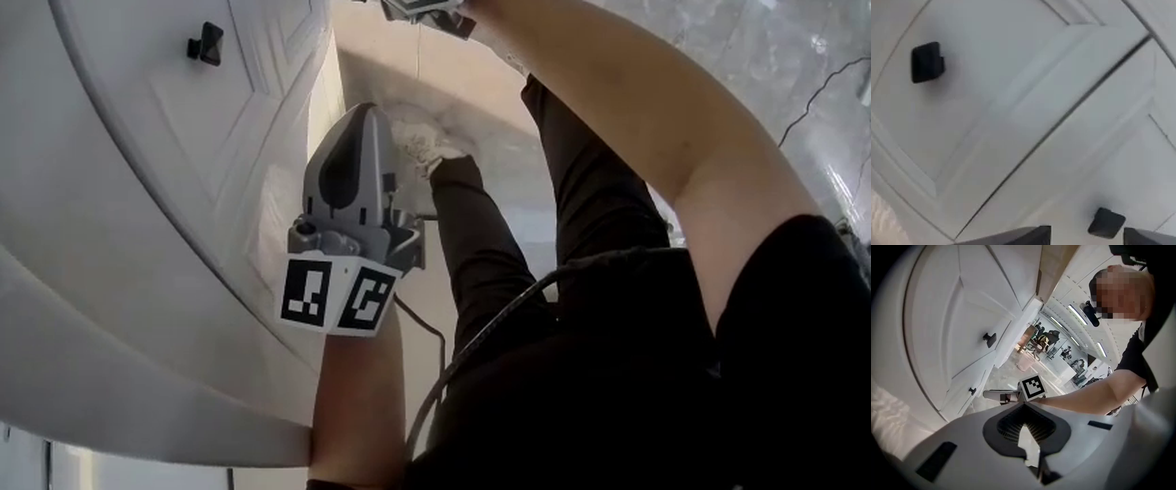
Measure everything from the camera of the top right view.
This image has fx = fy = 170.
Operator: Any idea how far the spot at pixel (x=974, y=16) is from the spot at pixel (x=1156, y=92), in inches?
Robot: Close to 6.9 inches.
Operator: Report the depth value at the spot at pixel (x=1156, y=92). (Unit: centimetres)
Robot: The depth is 11.9 centimetres.
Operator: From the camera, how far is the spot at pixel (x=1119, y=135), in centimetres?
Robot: 12.8 centimetres, roughly.
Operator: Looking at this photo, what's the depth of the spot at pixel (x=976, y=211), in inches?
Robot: The spot at pixel (x=976, y=211) sits about 6.5 inches away.
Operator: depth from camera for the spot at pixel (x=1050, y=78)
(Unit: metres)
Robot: Somewhere near 0.135 metres.
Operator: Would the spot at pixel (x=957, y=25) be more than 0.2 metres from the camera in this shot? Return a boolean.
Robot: False
